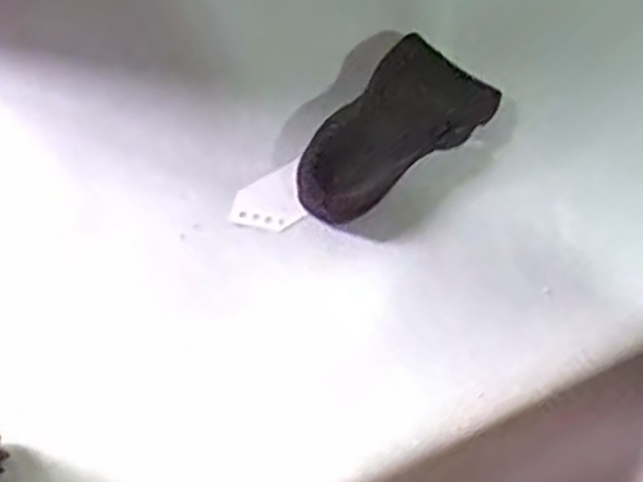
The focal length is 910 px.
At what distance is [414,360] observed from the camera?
15.12 inches

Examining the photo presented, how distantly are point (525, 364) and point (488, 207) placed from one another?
0.081 metres

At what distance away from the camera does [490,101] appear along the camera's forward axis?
442 millimetres

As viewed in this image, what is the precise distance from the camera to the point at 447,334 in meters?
0.387

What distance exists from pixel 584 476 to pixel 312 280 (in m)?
0.190

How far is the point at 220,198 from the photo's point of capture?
1.394 feet

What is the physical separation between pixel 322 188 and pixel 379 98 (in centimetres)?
5.3

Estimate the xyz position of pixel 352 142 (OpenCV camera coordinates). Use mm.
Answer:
(14, -45, 413)

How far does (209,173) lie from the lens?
1.429 feet

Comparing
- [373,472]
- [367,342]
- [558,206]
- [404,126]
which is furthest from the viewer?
[558,206]

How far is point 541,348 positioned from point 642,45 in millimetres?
332

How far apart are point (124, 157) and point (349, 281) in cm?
13.3

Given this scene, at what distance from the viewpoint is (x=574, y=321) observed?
0.390 meters

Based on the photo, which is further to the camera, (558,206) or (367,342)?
(558,206)

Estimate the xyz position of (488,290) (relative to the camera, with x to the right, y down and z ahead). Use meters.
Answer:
(0.073, 0.022, 0.396)

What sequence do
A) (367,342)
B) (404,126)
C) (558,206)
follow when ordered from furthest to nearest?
1. (558,206)
2. (404,126)
3. (367,342)

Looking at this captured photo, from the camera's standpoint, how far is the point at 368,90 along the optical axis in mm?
425

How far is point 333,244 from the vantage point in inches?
16.06

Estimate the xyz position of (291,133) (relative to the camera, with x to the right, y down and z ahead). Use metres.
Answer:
(-0.014, -0.052, 0.441)

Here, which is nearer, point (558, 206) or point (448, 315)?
point (448, 315)

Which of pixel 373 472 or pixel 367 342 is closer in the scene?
pixel 373 472

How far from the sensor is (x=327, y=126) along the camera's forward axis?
419 mm

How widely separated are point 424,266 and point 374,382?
0.184ft
